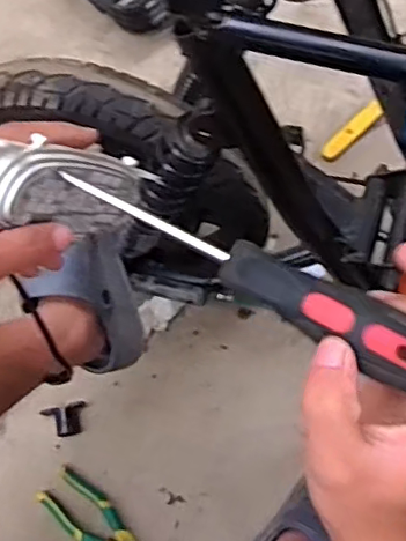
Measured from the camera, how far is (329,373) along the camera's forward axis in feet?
0.889

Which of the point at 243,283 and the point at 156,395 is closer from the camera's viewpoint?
the point at 243,283

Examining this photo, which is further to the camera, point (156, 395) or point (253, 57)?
point (253, 57)

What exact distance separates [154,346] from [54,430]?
0.178 m

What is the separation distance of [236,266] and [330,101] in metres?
0.894

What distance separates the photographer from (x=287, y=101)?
1103 millimetres

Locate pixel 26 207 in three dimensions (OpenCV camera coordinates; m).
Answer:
(-0.088, -0.031, 0.326)

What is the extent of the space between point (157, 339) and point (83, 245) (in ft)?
1.049

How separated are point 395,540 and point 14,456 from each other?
672 millimetres

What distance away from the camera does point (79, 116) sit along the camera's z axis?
2.075ft

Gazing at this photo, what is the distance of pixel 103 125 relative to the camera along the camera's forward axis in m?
0.635

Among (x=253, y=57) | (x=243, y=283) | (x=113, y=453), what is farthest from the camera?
(x=253, y=57)

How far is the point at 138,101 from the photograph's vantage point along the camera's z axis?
624mm

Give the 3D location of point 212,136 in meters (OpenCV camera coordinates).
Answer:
(0.006, -0.096, 0.476)

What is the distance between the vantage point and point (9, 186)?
313mm

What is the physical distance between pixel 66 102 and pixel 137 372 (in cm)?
42.4

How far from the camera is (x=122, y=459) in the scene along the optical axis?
0.880 meters

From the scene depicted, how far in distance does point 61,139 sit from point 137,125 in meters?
0.315

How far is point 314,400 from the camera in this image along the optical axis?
0.267 meters

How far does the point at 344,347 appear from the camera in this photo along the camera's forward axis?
276 millimetres

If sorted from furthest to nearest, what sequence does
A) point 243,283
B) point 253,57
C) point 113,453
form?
point 253,57, point 113,453, point 243,283

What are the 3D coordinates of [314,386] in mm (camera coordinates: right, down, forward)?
(45, 47, 271)
